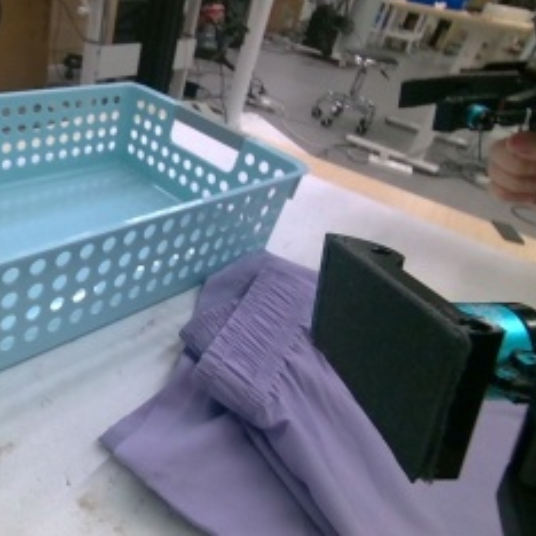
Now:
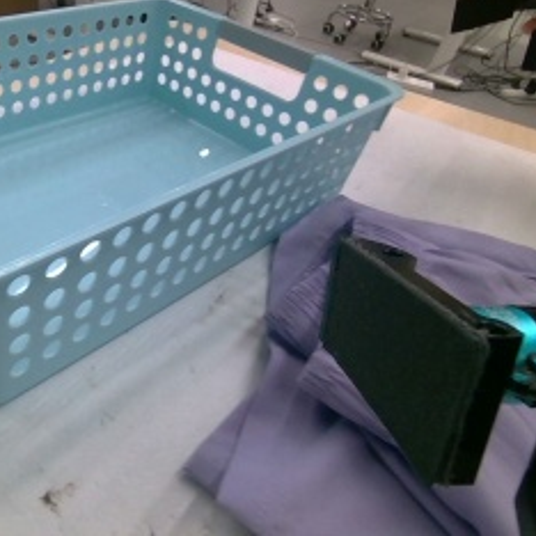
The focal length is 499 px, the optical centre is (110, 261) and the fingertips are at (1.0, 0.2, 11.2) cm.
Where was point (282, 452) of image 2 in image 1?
[174, 430]
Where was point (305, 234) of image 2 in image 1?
[228, 278]
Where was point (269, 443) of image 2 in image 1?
[167, 424]
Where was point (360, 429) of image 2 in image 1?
[239, 418]
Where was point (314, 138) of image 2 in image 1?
[239, 196]
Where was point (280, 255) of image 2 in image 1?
[206, 293]
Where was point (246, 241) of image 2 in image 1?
[175, 278]
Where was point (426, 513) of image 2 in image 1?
[281, 481]
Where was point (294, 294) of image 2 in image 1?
[203, 317]
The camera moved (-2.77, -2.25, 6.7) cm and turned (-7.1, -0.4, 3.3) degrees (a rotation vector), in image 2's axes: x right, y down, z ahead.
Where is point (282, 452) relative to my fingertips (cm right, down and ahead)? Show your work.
In image 1: (174, 430)
Lens distortion: small
Corrected for the turn = (174, 430) rotated by (7.1, 0.4, -3.3) degrees = (183, 360)
Parallax in x = 183 - 282 = -99 px
Pixels from centre = 183 - 110 = 73 px
Depth = (focal length * move right - pixels from centre * move ahead) / parallax = (499 * (-2.77) - 73 * 6.7) / (-99) = (-1382.23 - 489.1) / (-99) = -1871.33 / (-99) = 18.9 cm
Right of the camera = (x - centre x) * depth / focal length = (282 - 110) * 18.9 / 499 = 6.5 cm
Down from the camera = (y - centre y) * depth / focal length = (452 - 261) * 18.9 / 499 = 7.2 cm
Offset = (right, down, depth) - fingertips = (6.5, 7.2, 18.9) - (1.0, 0.2, 11.2) = (5.5, 7.0, 7.7) cm
If I closed now, would that point be between the fingertips? no
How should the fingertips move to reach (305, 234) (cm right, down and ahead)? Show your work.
In image 1: (228, 278)
Lens distortion: small
Corrected for the turn = (228, 278) rotated by (7.1, 0.4, -3.3) degrees = (231, 209)
Parallax in x = 231 - 305 = -74 px
Pixels from centre = 231 - 110 = 121 px
Depth = (focal length * move right - pixels from centre * move ahead) / parallax = (499 * (-2.77) - 121 * 6.7) / (-74) = (-1382.23 - 810.7) / (-74) = -2192.93 / (-74) = 29.6 cm
Right of the camera = (x - centre x) * depth / focal length = (305 - 110) * 29.6 / 499 = 11.6 cm
Down from the camera = (y - centre y) * depth / focal length = (234 - 261) * 29.6 / 499 = -1.6 cm
Offset = (right, down, depth) - fingertips = (11.6, -1.6, 29.6) - (1.0, 0.2, 11.2) = (10.6, -1.8, 18.4) cm
If I closed now, would that point be between the fingertips? no
